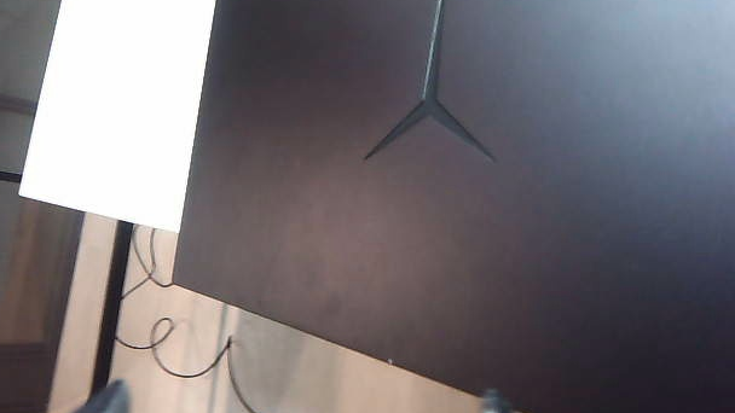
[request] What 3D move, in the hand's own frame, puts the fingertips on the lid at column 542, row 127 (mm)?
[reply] right by 66, then up by 4, then forward by 94
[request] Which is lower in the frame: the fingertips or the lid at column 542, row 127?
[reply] the fingertips
